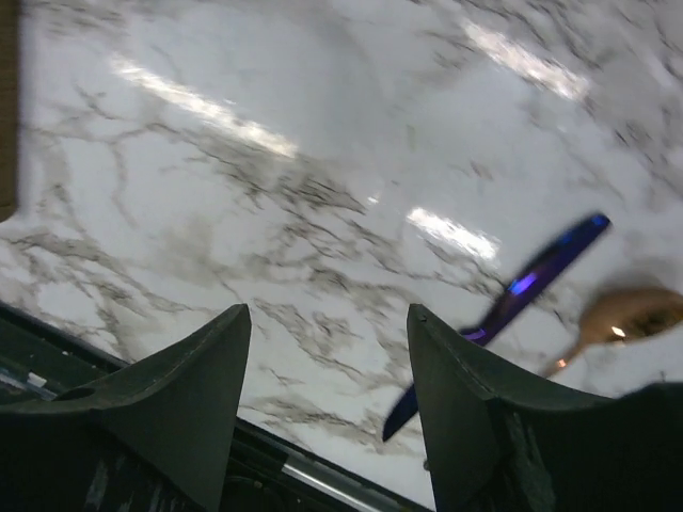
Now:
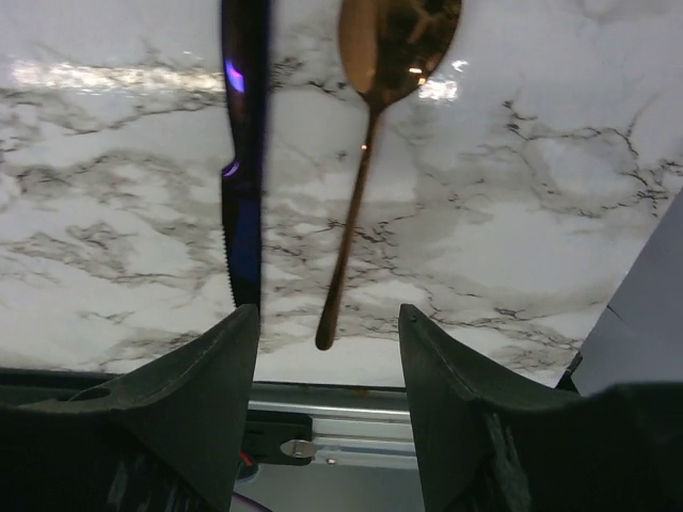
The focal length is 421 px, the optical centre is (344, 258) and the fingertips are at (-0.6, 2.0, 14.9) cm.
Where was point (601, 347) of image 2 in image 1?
out of view
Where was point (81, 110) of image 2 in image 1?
[399, 259]
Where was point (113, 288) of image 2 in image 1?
[306, 361]
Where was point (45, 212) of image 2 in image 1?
[311, 297]
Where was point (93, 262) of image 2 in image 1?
[309, 339]
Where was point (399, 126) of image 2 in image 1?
[590, 357]
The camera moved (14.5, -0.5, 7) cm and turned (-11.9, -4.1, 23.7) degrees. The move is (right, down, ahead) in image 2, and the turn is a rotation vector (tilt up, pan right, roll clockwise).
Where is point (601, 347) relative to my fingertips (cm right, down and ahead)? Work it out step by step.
Same point in image 1: out of view, so can't triangulate
Depth by eye ~ 27.5 cm
Right of the camera ~ 17.0 cm
Down from the camera ~ 5.9 cm
Offset = (right, down, depth) - fingertips = (17.0, 5.9, 27.5) - (-0.6, 2.0, 14.9) = (17.6, 3.9, 12.6) cm
Would closing now pinch that exact spot? no
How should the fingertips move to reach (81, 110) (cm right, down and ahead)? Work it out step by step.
Same point in image 1: (399, 259)
Lens distortion: small
With the camera's turn undone = (399, 259) rotated by (11.9, 4.1, -23.7) degrees = (408, 143)
Disparity in x = 408 - 81 = 327 px
Pixels from centre = 408 - 344 = 64 px
Depth = (focal length * move right - pixels from centre * move ahead) / disparity = (421 * 14.5 - 64 * 7) / 327 = (6104.5 - 448) / 327 = 5656.5 / 327 = 17.3 cm
Right of the camera ~ -11.0 cm
Down from the camera ~ -6.2 cm
Offset = (right, down, depth) - fingertips = (-11.0, -6.2, 17.3) - (-0.6, 2.0, 14.9) = (-10.4, -8.2, 2.4) cm
Would closing now pinch that exact spot? no
